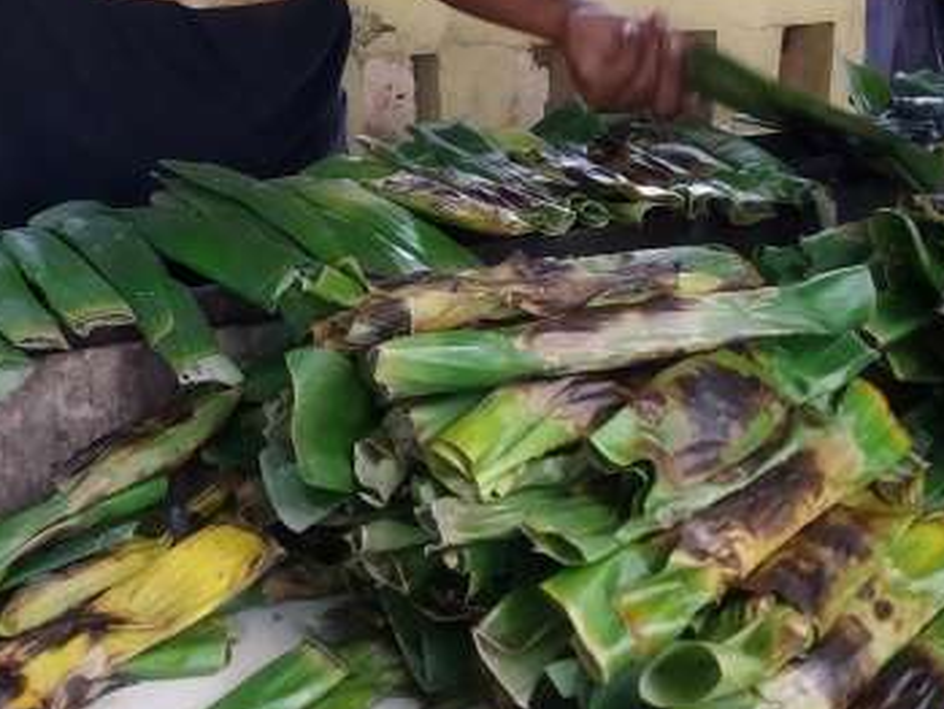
Ranking the grilled banana leaf parcel at (623, 334) and the spot at (12, 36) by distance from the camera, which comes out farther?
Answer:
It would be the spot at (12, 36).
how far away is the spot at (596, 431) from the camera in this shot
Answer:
Somewhere near 811 mm.
Could you work out the distance between the spot at (12, 36) and the grilled banana leaf parcel at (623, 334)?
Answer:
About 546 mm.
In this photo, does the spot at (688, 442) lie less than 410 mm from the point the shot was taken from? (yes/no)
Answer:
No.
How much is the distance from the spot at (596, 431) to the spot at (688, 442)?
Answer:
43 mm
